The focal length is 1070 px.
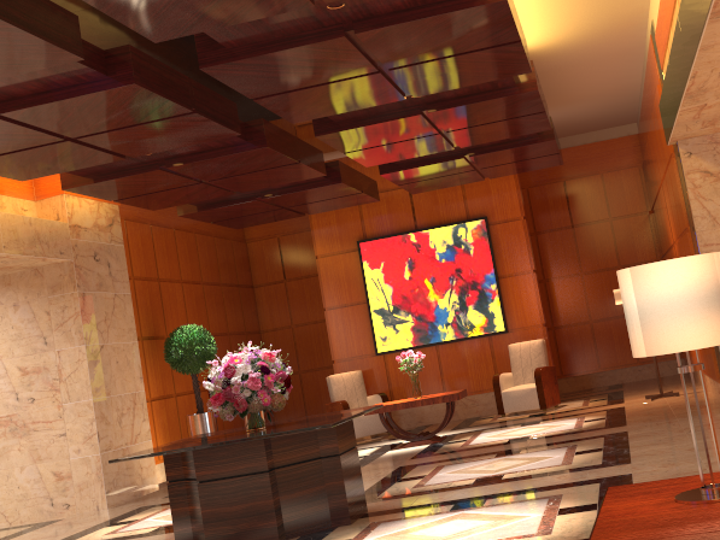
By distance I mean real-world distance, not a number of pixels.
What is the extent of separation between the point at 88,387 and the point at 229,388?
459 cm

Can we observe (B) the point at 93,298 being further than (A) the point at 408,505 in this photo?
Yes

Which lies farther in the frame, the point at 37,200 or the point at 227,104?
the point at 37,200

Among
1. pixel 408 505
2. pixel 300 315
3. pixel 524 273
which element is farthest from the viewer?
pixel 300 315

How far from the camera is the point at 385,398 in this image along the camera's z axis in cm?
1524

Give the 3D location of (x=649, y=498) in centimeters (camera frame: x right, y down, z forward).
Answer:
(94, 74, 344)

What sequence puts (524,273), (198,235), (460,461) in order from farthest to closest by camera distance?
(198,235)
(524,273)
(460,461)

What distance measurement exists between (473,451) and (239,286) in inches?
315

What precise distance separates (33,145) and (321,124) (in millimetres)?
2707

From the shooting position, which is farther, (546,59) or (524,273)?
(524,273)

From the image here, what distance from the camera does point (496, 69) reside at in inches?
343

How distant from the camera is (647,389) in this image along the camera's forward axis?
15.0 metres

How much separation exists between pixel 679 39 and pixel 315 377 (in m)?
11.8

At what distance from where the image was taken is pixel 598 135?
17.6 m

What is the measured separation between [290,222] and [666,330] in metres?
15.7

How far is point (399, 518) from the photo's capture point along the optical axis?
747 centimetres

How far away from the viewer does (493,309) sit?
1555 cm

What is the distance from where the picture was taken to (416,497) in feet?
27.5

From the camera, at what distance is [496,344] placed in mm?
15594

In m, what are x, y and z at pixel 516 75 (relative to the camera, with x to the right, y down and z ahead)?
(1.34, -1.67, 9.03)

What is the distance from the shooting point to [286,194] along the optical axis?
1331cm

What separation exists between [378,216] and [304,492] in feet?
29.1

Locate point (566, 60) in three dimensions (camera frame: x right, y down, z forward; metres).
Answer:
(2.45, -2.48, 12.49)
